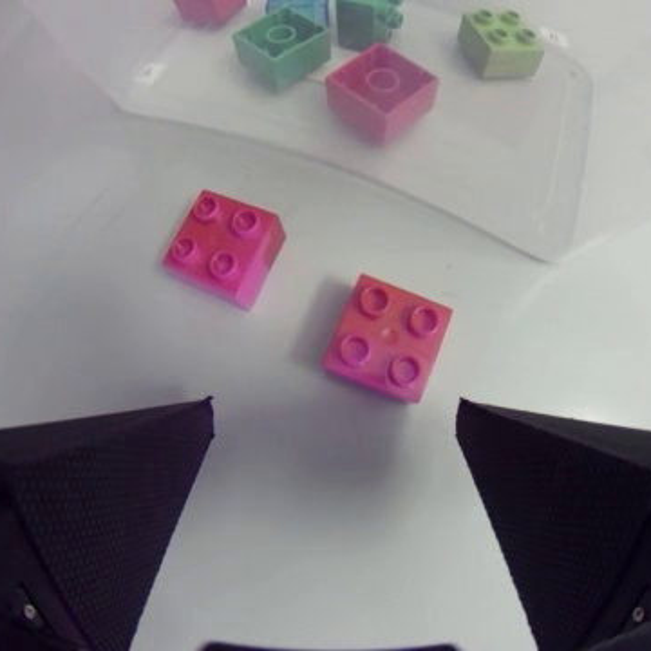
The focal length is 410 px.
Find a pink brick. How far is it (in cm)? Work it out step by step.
Pixel: (395, 324)
Edge pixels: (341, 320), (435, 358)
Apparent size = √((435 - 341)² + (358 - 320)²) = 101 px
Actual size ≈ 3.1 cm
Distance from the camera = focal length × actual size / apparent size = 410 × 3.1 / 101 = 12.6 cm
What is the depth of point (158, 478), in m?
0.073
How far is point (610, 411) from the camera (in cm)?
13.2
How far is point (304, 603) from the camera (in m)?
0.119
